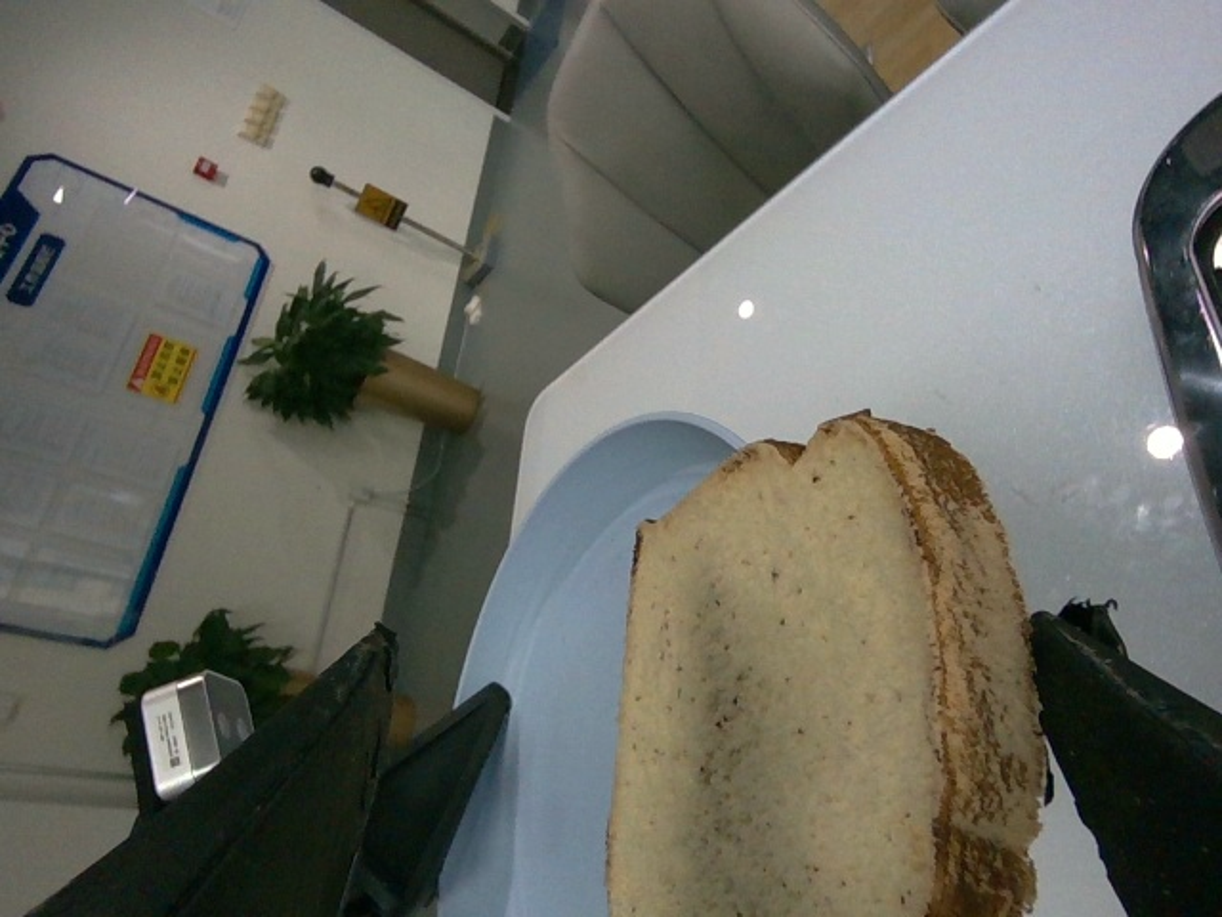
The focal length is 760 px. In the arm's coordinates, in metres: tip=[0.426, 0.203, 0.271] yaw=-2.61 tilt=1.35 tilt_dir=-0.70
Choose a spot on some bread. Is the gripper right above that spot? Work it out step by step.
Bread: at (820, 688)
Spot straight below the gripper: (813, 682)
Error right in the image ≈ 0.001 m
Error up in the image ≈ -0.001 m
Image right, in the arm's axes = (cos(yaw), sin(yaw)) = (cos(-2.61), sin(-2.61)) = (-0.862, -0.507)
Image up, in the arm's axes = (-sin(yaw), cos(yaw)) = (0.507, -0.862)
Move = error right × image right + error up × image up = 0.001 × (-0.862, -0.507) + (-0.001) × (0.507, -0.862) = (-0.001, 0.000) m
Goal = tip + move = (0.426, 0.203) + (-0.001, 0.000) = (0.425, 0.203) m
Length of the move = √((-0.001)² + 0.000²) = 0.001 m
Lined up (within 0.02 m)? 0.001 < 0.02, so yes
